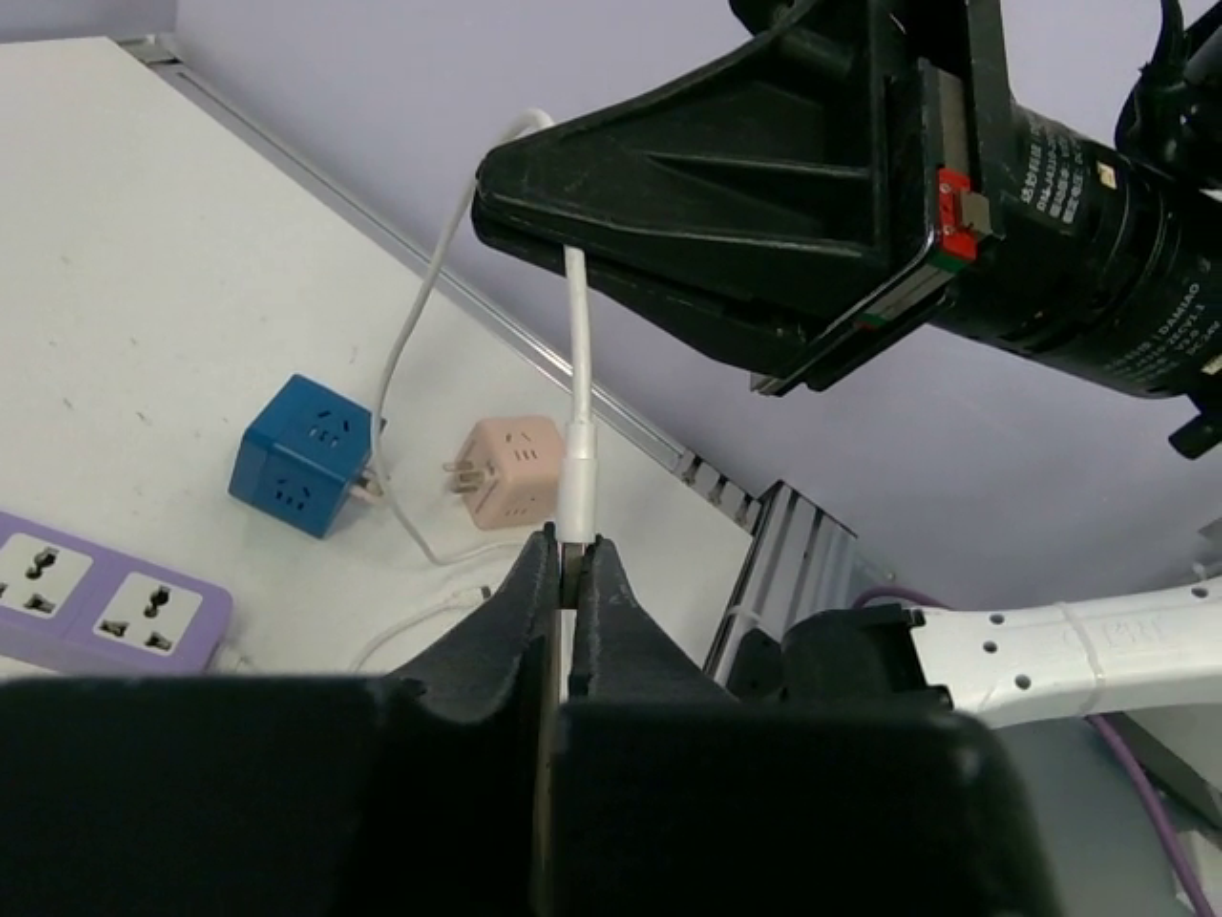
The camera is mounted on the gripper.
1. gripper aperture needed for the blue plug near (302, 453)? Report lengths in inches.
2.5 in.
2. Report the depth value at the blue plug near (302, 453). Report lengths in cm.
39.9 cm.
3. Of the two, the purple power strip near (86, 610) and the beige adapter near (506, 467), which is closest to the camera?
The purple power strip.
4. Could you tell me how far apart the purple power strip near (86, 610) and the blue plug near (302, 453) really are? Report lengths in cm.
12.1 cm.
